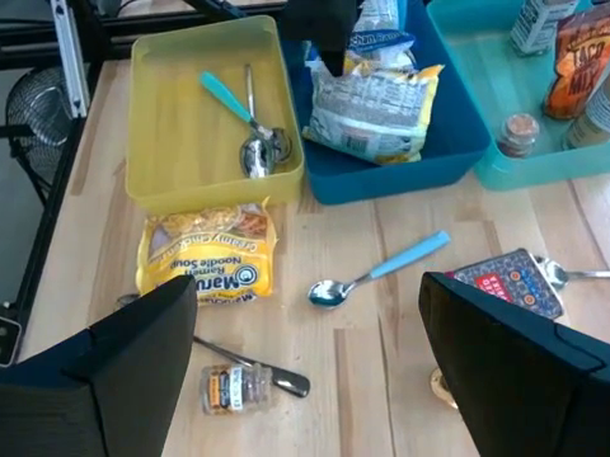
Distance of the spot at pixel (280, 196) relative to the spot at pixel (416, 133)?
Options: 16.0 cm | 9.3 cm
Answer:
16.0 cm
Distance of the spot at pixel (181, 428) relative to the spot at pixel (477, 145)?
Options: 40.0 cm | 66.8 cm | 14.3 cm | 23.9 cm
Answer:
40.0 cm
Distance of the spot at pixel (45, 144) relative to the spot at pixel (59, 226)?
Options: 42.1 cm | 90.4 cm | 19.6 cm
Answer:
90.4 cm
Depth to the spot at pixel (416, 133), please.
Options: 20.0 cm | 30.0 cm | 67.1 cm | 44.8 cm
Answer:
44.8 cm
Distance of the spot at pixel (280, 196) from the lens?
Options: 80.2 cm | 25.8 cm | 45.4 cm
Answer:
45.4 cm
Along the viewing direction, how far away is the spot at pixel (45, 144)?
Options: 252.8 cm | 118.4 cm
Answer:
118.4 cm
